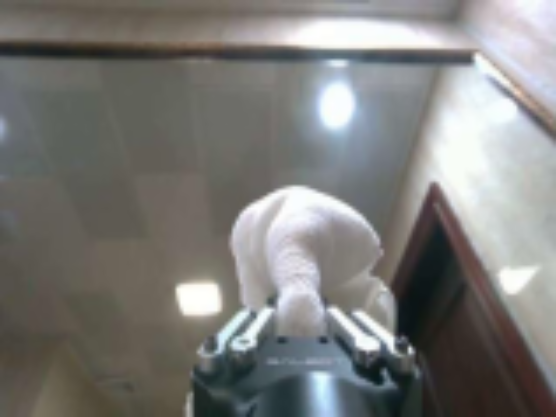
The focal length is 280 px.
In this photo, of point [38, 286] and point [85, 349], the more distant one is point [85, 349].
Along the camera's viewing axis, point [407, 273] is 1223mm out.
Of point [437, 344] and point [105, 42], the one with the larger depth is point [437, 344].
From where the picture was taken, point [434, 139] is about 1053mm away.
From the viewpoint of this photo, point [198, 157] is 1111mm away.
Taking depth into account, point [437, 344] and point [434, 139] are 649mm apart.
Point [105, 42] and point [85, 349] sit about 1628mm from each other.
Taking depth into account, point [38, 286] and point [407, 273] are 1760mm apart.
